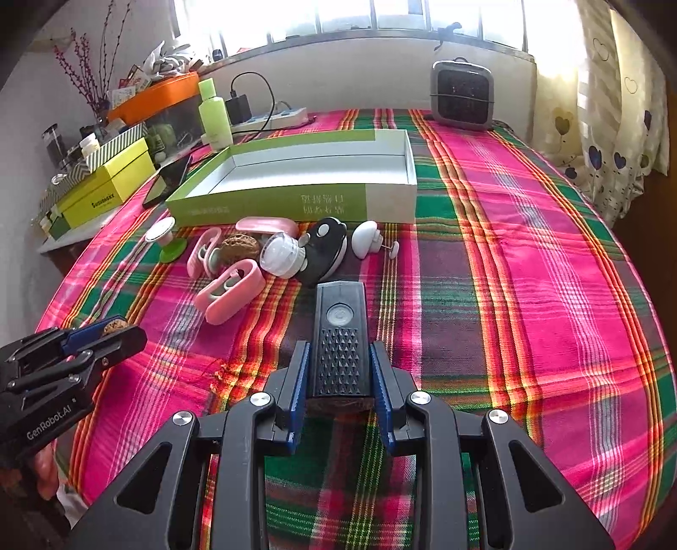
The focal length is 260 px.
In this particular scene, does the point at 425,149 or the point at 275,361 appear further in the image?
the point at 425,149

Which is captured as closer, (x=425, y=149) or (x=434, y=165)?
(x=434, y=165)

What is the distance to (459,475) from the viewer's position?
0.145ft

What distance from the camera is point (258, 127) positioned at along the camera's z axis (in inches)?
18.19

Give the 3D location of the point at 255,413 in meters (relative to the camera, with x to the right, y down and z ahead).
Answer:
(-0.025, 0.040, 0.070)

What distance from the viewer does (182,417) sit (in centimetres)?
6.3

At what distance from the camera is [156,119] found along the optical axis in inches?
17.66

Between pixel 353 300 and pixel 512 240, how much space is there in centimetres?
14.6

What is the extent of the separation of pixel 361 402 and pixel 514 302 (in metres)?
0.114

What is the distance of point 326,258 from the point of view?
0.519 ft

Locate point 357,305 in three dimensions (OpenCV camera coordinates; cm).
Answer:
(1.0, 1.0, 12.4)

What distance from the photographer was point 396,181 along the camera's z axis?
0.791 ft

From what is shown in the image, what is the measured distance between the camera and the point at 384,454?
96 millimetres

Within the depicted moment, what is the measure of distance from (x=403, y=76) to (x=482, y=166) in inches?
17.24

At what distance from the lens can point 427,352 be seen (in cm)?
12.7

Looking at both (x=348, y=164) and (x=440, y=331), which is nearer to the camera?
(x=440, y=331)

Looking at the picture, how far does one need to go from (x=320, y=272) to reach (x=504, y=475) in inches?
5.52
